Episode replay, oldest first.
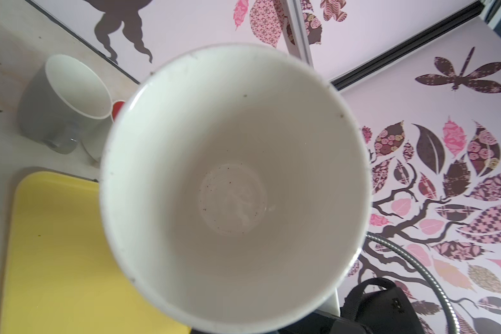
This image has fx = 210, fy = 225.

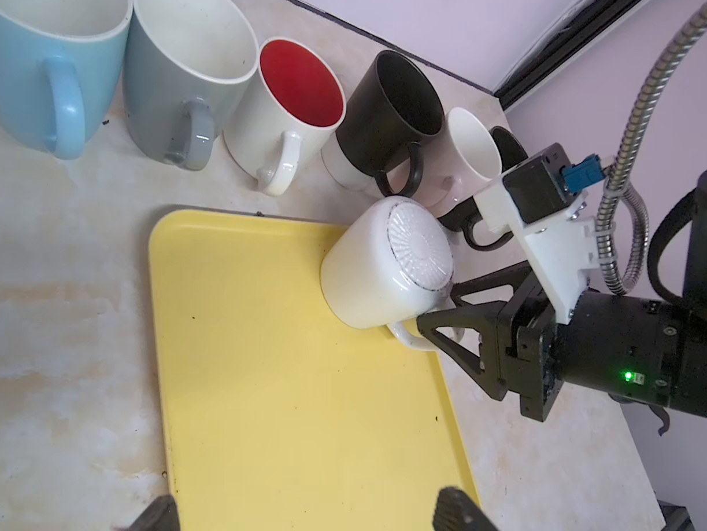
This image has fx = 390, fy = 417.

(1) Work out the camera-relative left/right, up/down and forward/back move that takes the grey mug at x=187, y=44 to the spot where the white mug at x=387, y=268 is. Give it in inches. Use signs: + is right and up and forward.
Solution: 5.9, -6.0, 0.6
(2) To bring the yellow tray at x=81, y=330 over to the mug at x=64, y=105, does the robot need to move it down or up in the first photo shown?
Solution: up
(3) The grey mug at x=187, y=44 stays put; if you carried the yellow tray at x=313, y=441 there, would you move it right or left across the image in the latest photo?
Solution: left
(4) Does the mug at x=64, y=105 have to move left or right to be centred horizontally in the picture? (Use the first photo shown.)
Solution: right
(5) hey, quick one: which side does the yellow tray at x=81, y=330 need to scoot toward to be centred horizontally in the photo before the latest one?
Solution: right
